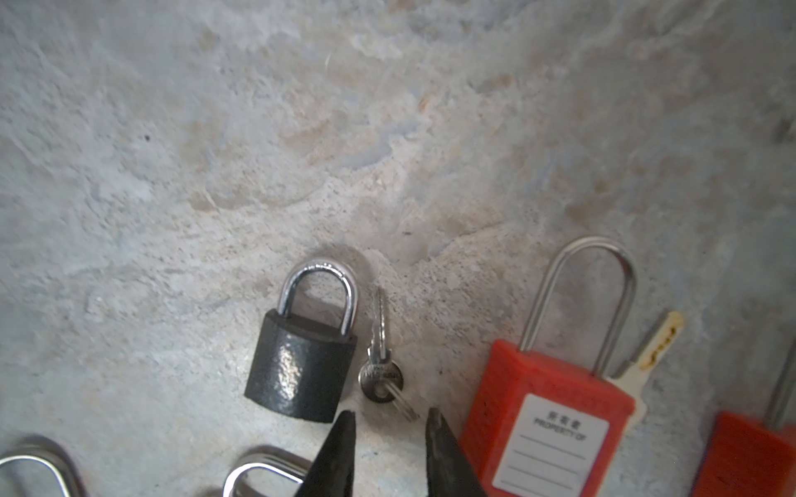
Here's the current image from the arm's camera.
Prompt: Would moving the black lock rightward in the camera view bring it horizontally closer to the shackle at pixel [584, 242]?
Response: yes

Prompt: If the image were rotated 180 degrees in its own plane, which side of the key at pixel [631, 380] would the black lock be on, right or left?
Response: right

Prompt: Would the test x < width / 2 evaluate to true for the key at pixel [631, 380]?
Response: no

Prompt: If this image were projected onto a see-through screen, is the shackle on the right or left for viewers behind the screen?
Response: left

